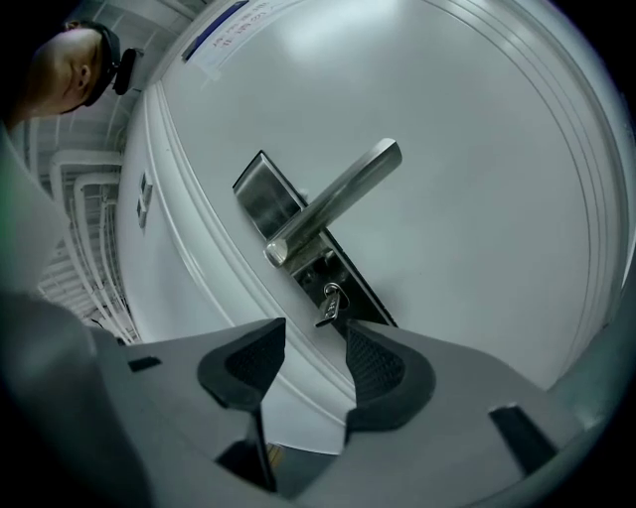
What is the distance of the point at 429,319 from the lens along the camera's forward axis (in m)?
0.15

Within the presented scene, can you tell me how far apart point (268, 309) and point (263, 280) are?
0.157ft

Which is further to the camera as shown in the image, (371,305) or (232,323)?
(232,323)

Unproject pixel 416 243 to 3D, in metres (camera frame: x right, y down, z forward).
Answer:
(0.106, -0.008, 0.144)

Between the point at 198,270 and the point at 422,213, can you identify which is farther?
the point at 198,270

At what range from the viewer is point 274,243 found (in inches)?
4.52

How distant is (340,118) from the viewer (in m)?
0.14

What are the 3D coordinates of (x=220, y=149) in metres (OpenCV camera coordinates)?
(-0.159, -0.165, 0.189)

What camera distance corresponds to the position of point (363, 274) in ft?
0.55

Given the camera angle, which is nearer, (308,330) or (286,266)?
(286,266)

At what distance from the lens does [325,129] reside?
14.4 cm

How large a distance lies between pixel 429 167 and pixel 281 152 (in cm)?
17.0

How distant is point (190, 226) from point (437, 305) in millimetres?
399

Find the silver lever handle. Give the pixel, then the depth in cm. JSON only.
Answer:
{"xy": [343, 193], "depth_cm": 9.0}

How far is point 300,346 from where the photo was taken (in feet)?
0.72

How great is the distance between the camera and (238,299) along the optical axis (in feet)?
0.73

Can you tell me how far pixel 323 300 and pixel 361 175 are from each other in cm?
14.6

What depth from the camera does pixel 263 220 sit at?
0.18 meters

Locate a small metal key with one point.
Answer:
(329,305)
